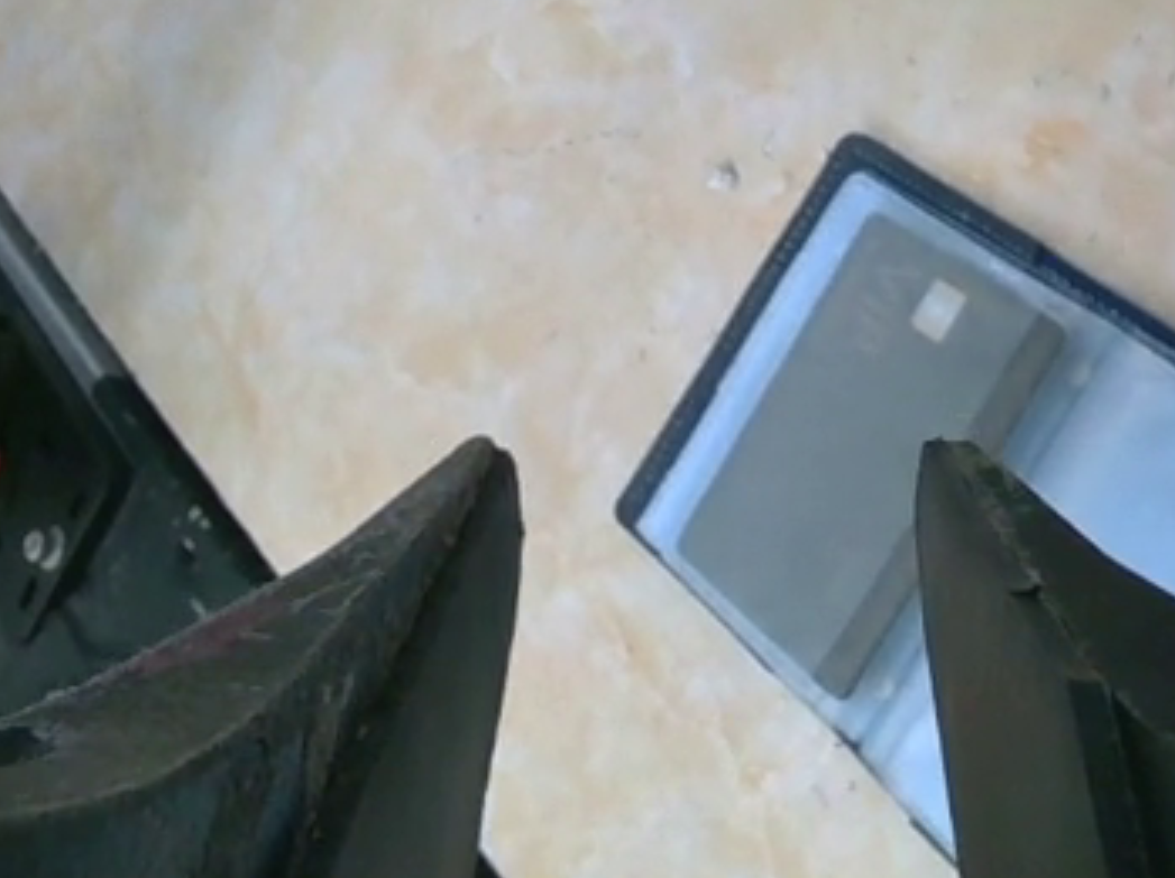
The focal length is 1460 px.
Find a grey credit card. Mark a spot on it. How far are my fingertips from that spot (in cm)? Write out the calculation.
Where the fingertips would meet: at (722, 466), depth ≈ 14.9 cm
Grey credit card: at (924, 348), depth ≈ 29.1 cm
Forward = object depth - fingertip depth = 29.1 - 14.9 = 14.2 cm
Right of the fingertips ≈ 3.6 cm
Down from the fingertips ≈ -0.4 cm
Total distance = √(forward² + right² + down²) = √(14.2² + 3.6² + (-0.4)²) = 14.7 cm
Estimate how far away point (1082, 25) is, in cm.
29.9
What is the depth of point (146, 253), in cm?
49.4
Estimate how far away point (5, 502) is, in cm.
48.9
